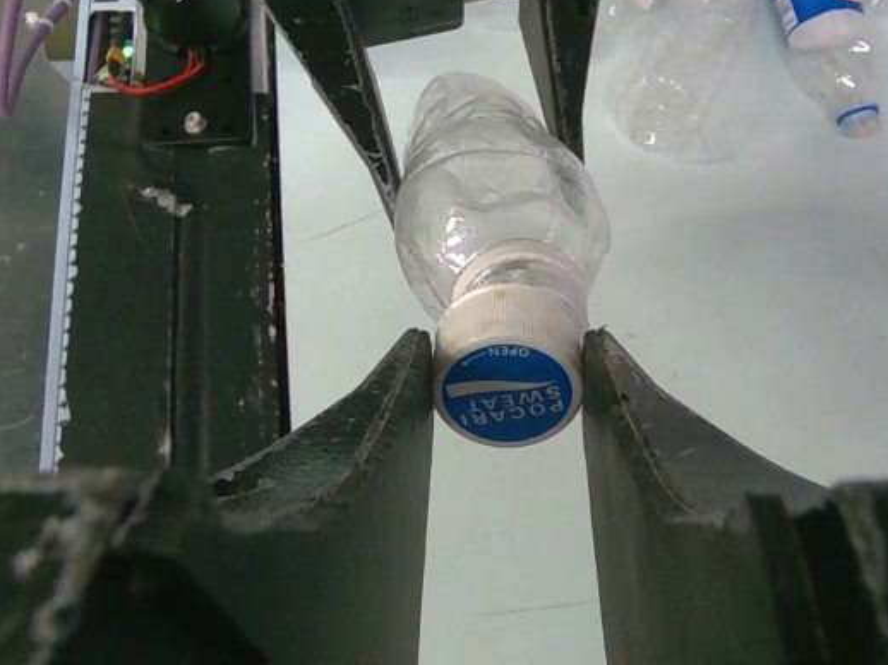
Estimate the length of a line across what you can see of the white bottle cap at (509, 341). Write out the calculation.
Physical size ≈ 3.1 cm
Endpoints: (504, 446), (512, 285)
Apparent size = √((512 - 504)² + (446 - 285)²) = 161 px
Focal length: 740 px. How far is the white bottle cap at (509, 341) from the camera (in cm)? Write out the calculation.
Depth = focal length · physical size / apparent size = 740 · 3.1 / 161 = 14.2 cm
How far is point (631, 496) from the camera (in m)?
0.08
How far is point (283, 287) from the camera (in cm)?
47.0
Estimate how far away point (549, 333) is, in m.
0.14
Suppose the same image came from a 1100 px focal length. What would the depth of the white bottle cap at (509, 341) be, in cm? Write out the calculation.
Depth = focal length · physical size / apparent size = 1100 · 3.1 / 161 = 21.2 cm
